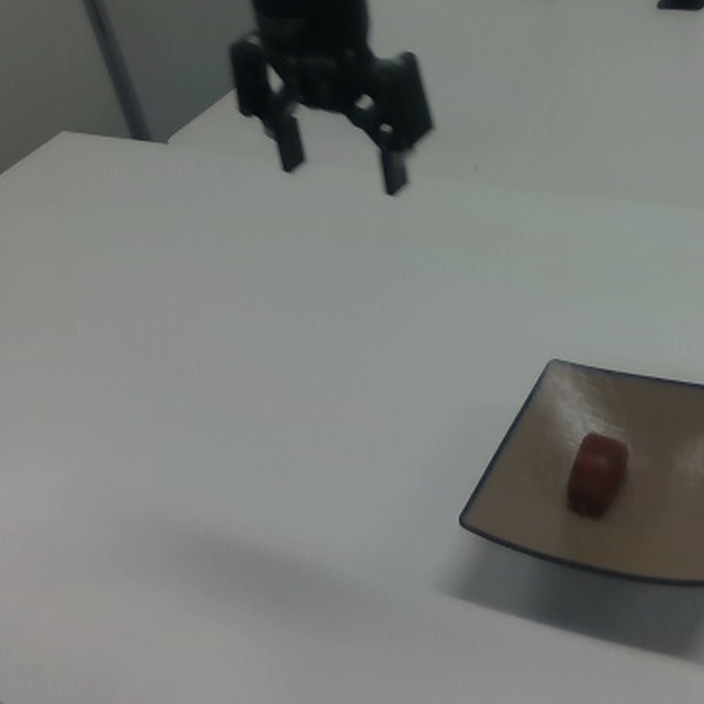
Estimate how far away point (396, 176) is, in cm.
80.9
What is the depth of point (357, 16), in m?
0.75
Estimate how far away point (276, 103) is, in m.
0.81
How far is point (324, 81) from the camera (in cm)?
77.4
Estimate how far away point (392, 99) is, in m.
0.76
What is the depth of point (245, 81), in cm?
82.5
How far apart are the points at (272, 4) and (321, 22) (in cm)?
3.2
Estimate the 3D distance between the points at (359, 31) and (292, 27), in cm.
4.6
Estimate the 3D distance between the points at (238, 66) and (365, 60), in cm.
10.3
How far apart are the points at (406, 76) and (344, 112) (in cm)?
5.3
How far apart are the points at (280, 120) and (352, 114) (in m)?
0.07
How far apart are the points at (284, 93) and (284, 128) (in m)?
0.04
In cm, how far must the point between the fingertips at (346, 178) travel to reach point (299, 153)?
4.5
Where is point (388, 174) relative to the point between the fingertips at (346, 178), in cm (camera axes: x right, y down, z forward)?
3.3, 0.0, -4.1
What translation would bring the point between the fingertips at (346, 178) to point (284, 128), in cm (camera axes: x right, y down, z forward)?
-4.4, -3.6, -0.3
